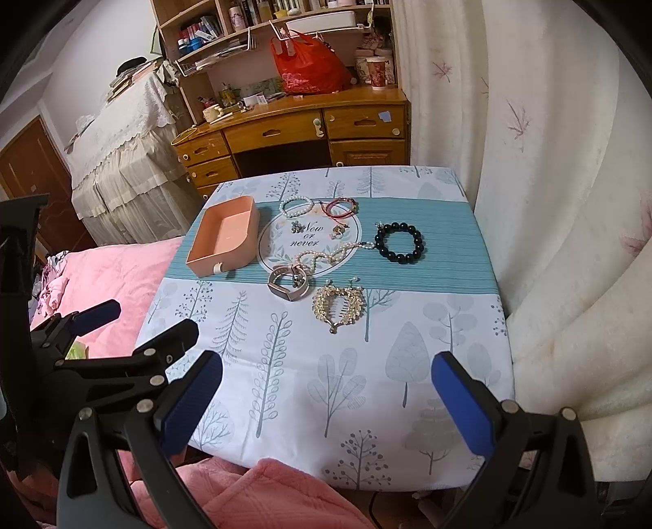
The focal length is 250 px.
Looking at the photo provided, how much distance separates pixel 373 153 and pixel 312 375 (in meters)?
0.98

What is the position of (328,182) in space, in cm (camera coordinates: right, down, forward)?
(0.3, -23.6, 56.7)

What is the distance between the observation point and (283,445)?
0.869ft

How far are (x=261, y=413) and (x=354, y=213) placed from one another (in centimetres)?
39.4

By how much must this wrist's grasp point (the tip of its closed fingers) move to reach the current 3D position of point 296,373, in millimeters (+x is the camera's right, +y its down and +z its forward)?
(-42, 91, 192)

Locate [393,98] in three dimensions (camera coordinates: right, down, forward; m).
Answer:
(0.269, -0.735, 0.784)

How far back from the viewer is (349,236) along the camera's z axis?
45.0 centimetres

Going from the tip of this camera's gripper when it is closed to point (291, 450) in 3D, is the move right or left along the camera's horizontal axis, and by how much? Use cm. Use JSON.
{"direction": "left", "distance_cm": 4.6}

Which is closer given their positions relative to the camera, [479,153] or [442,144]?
[479,153]

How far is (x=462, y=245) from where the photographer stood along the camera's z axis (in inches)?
15.55

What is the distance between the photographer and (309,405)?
0.29m

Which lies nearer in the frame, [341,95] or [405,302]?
[405,302]

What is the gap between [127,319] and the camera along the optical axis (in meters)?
0.61

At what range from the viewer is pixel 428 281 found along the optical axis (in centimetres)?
36.8

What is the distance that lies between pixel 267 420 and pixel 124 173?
5.429 ft

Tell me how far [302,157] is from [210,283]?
940 millimetres

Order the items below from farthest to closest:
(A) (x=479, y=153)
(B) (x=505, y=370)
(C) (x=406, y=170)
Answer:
1. (C) (x=406, y=170)
2. (A) (x=479, y=153)
3. (B) (x=505, y=370)

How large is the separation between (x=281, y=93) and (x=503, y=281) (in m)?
1.35

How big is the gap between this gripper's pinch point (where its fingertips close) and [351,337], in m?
0.22

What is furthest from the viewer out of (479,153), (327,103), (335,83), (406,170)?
(335,83)

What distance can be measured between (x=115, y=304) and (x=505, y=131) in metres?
0.51

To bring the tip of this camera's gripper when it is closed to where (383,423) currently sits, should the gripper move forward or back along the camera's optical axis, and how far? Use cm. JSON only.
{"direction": "forward", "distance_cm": 13.5}

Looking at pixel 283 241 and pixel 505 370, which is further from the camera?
pixel 283 241

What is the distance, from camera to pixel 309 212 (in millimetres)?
510

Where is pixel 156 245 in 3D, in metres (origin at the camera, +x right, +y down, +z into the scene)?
(-0.655, -0.132, 0.793)

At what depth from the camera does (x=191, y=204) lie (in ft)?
4.44

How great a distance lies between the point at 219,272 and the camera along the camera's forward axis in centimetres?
42.2
